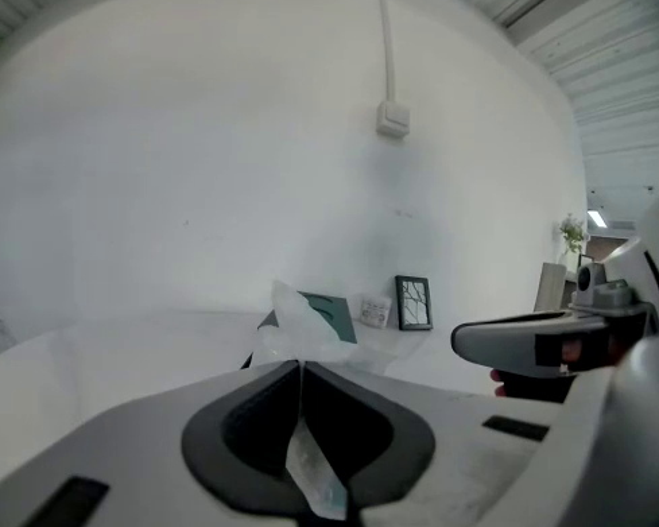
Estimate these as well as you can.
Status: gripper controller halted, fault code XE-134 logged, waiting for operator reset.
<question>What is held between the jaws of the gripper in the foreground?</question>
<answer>A pale translucent plastic wrapper</answer>
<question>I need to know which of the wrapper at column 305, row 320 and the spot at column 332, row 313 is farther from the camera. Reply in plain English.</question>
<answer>Between the wrapper at column 305, row 320 and the spot at column 332, row 313, the greater distance from the camera belongs to the spot at column 332, row 313.</answer>
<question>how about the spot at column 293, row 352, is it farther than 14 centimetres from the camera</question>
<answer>no</answer>
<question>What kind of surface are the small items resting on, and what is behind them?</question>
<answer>They are on a white surface in front of a plain white wall.</answer>
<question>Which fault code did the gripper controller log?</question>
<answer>The controller logged fault code XE-134.</answer>
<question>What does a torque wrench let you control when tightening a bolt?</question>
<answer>It lets you control how much torque, or turning force, is applied to the bolt.</answer>
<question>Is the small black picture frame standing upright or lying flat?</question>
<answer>The black frame is standing upright.</answer>
